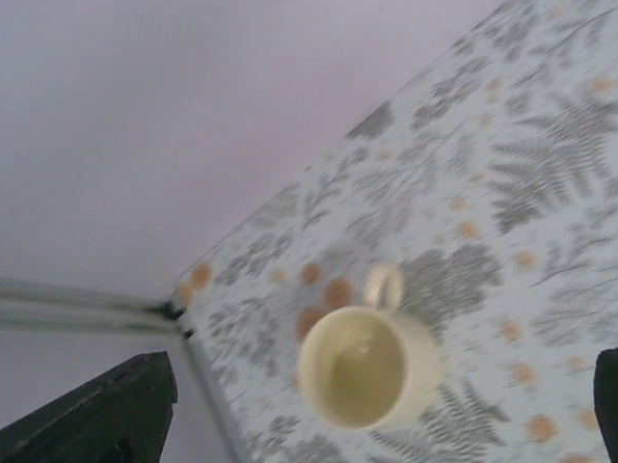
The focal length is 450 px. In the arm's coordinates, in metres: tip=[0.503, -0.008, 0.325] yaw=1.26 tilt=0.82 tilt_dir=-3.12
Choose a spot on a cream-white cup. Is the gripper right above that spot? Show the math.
Cream-white cup: pixel (369, 359)
Where the gripper would land: (509, 367)
Offset right in the image ~ -0.120 m
Offset up in the image ~ 0.008 m
Image right, in the arm's axes = (cos(yaw), sin(yaw)) = (cos(1.26), sin(1.26)) = (0.306, 0.952)
Image up, in the arm's axes = (-sin(yaw), cos(yaw)) = (-0.952, 0.306)
Move = offset right * image right + offset up * image up = -0.120 * (0.306, 0.952) + 0.008 * (-0.952, 0.306) = (-0.044, -0.112) m
New position = tip + move = (0.503, -0.008) + (-0.044, -0.112) = (0.459, -0.120) m
Length of the move = sqrt((-0.044)**2 + (-0.112)**2) = 0.120 m
Lined up (within 0.02 m)? 0.120 >= 0.02, so no
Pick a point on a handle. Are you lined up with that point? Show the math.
Handle: pixel (384, 280)
Where the gripper would land: (509, 367)
Offset right in the image ~ -0.109 m
Offset up in the image ~ 0.081 m
Image right, in the arm's axes = (cos(yaw), sin(yaw)) = (cos(1.26), sin(1.26)) = (0.306, 0.952)
Image up, in the arm's axes = (-sin(yaw), cos(yaw)) = (-0.952, 0.306)
Move = offset right * image right + offset up * image up = -0.109 * (0.306, 0.952) + 0.081 * (-0.952, 0.306) = (-0.110, -0.079) m
New position = tip + move = (0.503, -0.008) + (-0.110, -0.079) = (0.393, -0.087) m
Length of the move = sqrt((-0.110)**2 + (-0.079)**2) = 0.135 m
Lined up (within 0.02 m)? 0.135 >= 0.02, so no
